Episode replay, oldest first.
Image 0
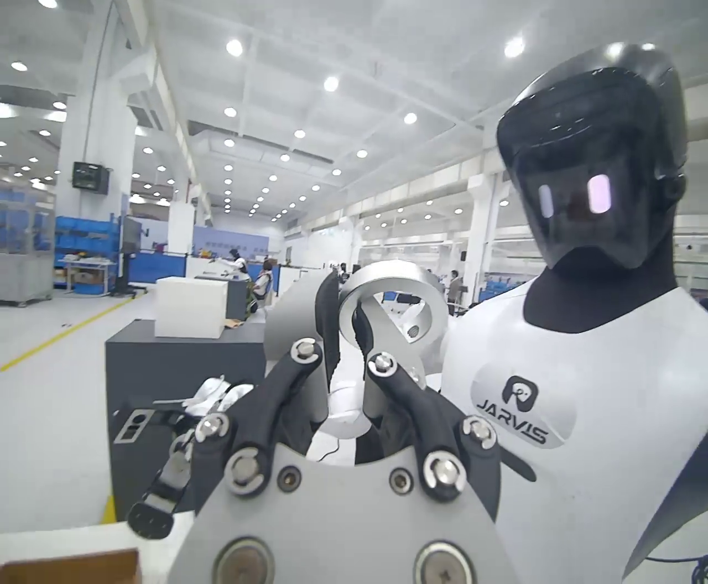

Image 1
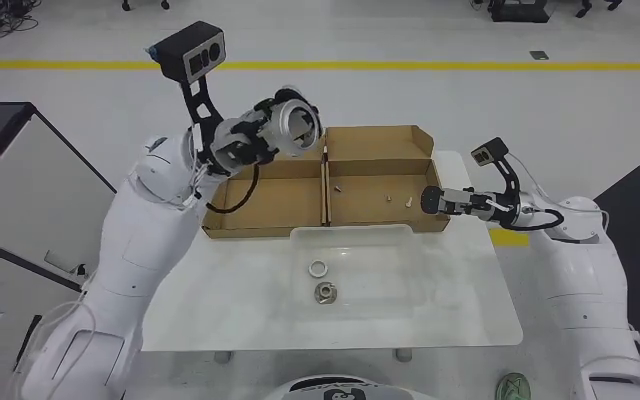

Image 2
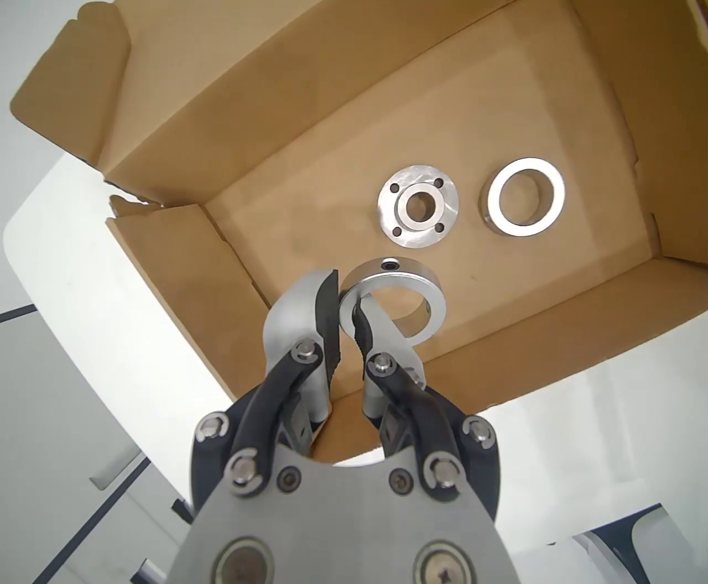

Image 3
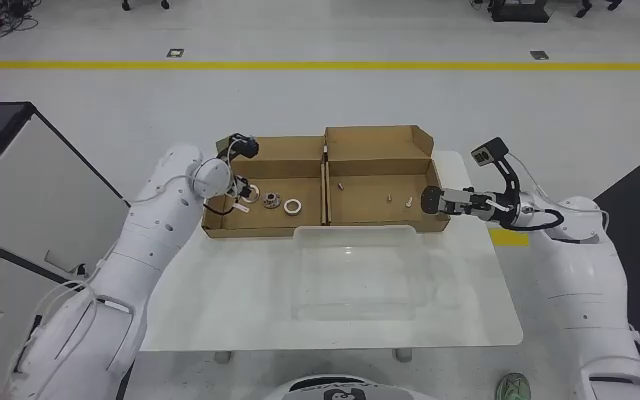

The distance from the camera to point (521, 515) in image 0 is 0.25 m.
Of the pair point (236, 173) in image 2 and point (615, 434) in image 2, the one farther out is point (615, 434) in image 2.
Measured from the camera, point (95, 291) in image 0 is 5.46 m away.
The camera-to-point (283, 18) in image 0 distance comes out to 3.24 m.
